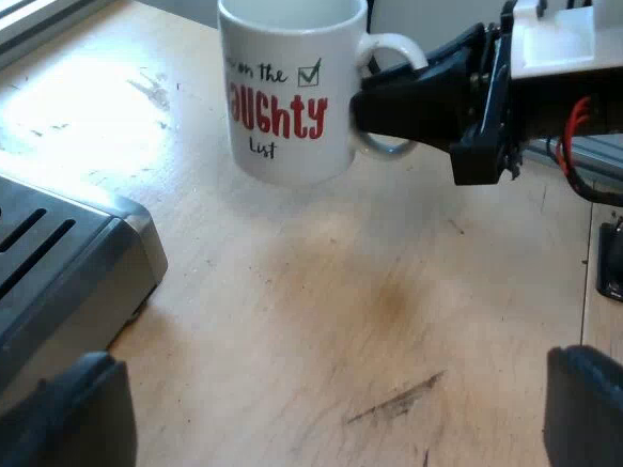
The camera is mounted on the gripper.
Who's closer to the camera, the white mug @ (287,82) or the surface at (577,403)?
The surface at (577,403)
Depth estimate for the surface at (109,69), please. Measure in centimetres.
53.3 centimetres
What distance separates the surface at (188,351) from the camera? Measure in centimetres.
34.5 centimetres
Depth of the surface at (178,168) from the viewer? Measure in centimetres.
45.7 centimetres
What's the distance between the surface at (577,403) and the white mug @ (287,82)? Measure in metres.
0.267 metres
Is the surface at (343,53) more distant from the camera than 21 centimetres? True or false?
True
